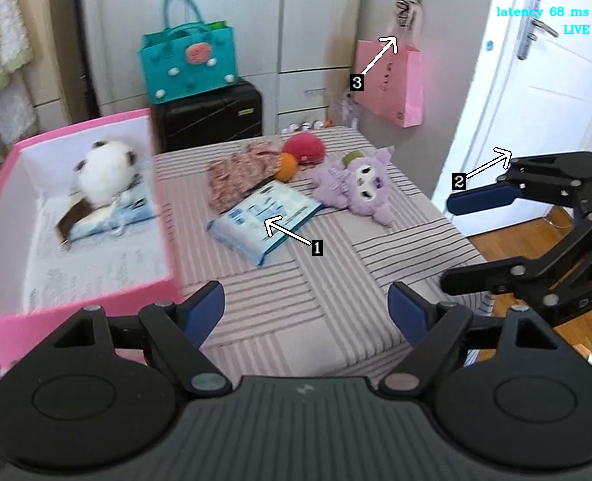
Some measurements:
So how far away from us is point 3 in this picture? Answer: It's 95 centimetres away.
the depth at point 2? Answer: Roughly 101 centimetres.
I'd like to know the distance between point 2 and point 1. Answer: About 108 centimetres.
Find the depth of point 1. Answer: Around 39 centimetres.
